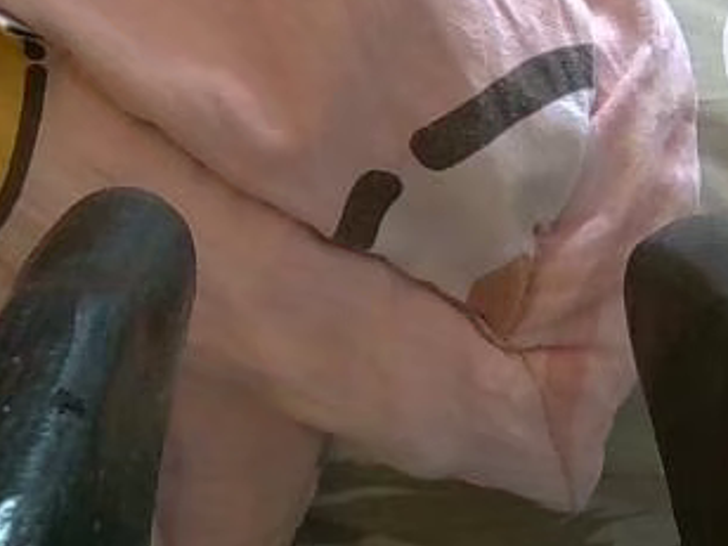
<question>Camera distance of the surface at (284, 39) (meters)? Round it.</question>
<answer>The depth is 0.19 meters.</answer>
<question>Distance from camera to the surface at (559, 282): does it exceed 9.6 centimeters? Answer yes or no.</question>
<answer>yes</answer>
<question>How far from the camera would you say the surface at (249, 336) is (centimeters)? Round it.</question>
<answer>It's 22 centimeters away.</answer>
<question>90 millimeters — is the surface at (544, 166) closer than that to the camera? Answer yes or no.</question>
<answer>no</answer>
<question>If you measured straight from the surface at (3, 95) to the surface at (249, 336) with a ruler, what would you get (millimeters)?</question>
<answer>Looks like 74 millimeters.</answer>
